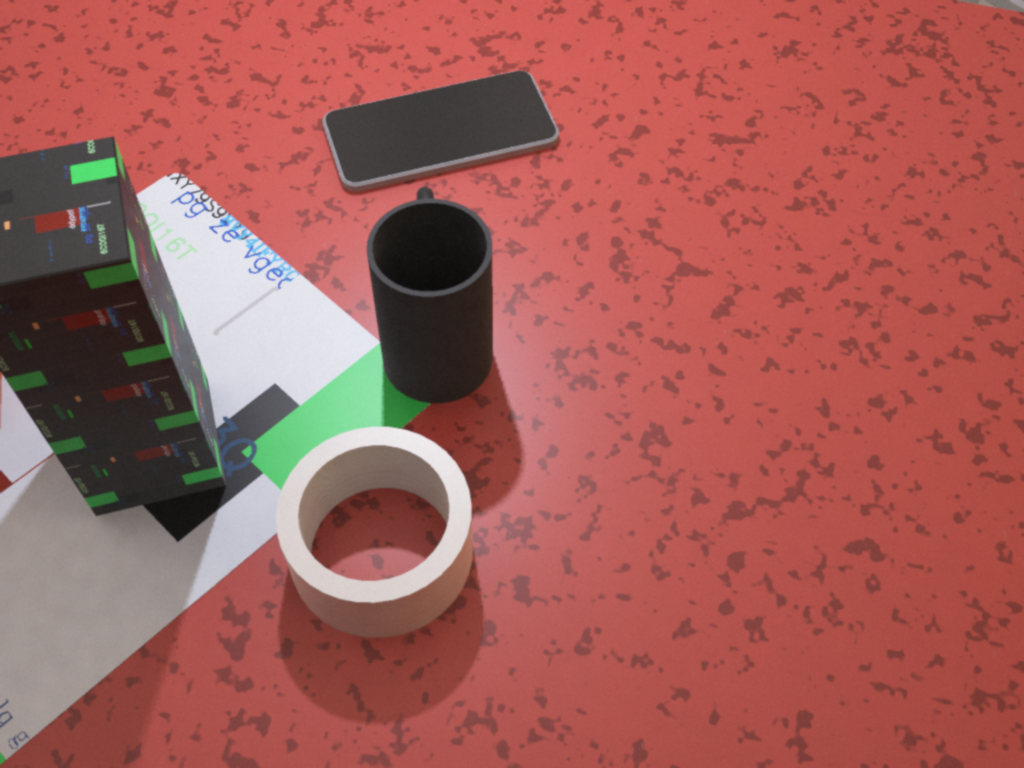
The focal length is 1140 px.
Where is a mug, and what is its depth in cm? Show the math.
Location: (436, 325)
Edge pixels: (373, 295), (492, 295)
Apparent size = 492 - 373 = 119 px
Real size ≈ 6.3 cm
Depth = focal length · real size / apparent size = 1140 · 6.3 / 119 = 60.4 cm
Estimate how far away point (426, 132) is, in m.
0.774
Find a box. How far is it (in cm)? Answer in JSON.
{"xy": [99, 331], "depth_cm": 49.9}
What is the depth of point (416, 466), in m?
0.604
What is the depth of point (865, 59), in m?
0.831
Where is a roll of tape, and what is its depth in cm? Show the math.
Location: (353, 475)
Edge pixels: (346, 432), (412, 630)
Apparent size = √((412 - 346)² + (630 - 432)²) = 209 px
Real size ≈ 10.8 cm
Depth = focal length · real size / apparent size = 1140 · 10.8 / 209 = 58.9 cm
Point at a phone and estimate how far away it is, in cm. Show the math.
Location: (439, 130)
Edge pixels: (332, 153), (545, 105)
Apparent size = √((545 - 332)² + (153 - 105)²) = 218 px
Real size ≈ 15.0 cm
Depth = focal length · real size / apparent size = 1140 · 15.0 / 218 = 78.4 cm
